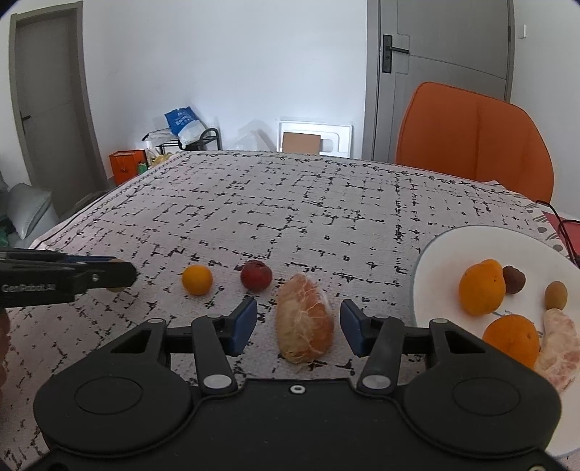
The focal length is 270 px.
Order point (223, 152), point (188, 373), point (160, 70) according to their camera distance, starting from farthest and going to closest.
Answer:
point (160, 70)
point (223, 152)
point (188, 373)

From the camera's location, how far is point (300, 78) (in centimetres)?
146.2

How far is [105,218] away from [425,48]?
5.392 ft

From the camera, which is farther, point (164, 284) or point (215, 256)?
point (215, 256)

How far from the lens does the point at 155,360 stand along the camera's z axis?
0.06 m

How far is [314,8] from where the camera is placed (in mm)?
1163

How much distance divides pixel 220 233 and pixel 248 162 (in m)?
0.22

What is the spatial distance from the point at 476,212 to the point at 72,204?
9.606 ft

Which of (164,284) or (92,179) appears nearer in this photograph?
(164,284)

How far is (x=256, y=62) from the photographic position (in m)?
1.47

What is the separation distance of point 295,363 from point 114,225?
280mm

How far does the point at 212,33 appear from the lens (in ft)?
4.56

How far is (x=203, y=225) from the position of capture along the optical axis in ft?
0.91

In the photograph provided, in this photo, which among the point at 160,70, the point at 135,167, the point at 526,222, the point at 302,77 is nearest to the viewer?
the point at 526,222

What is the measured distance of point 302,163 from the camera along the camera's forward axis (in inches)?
16.78

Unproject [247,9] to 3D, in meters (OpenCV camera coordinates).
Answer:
(-0.326, -1.474, 1.248)

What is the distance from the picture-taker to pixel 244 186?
360 millimetres

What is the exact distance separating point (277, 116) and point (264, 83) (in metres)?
0.24

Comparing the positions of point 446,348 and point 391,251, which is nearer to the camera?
point 446,348

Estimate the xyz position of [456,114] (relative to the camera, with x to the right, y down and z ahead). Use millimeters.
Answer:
(403, -318, 551)

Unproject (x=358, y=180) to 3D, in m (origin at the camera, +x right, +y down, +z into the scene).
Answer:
(0.083, -0.081, 0.360)

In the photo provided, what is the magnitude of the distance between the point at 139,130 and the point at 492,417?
8.726ft

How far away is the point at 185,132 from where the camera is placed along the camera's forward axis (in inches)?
65.37
